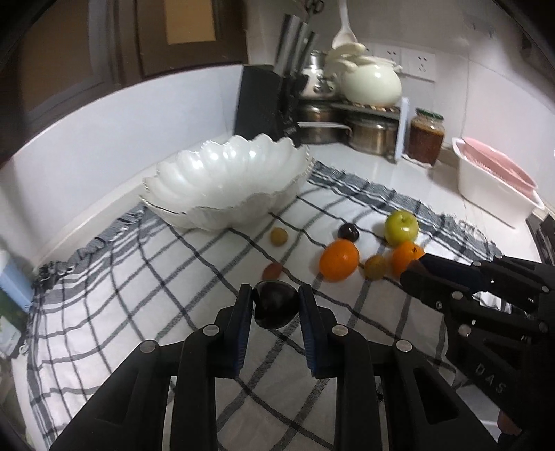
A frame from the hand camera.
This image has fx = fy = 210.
more distant: the spot at pixel (131, 116) or the spot at pixel (219, 344) ... spot at pixel (131, 116)
more distant: the spot at pixel (310, 190) or the spot at pixel (311, 327) ... spot at pixel (310, 190)
more distant: the spot at pixel (121, 196) or the spot at pixel (319, 322) ... spot at pixel (121, 196)
the spot at pixel (307, 393) camera depth (inches) ... 5.2
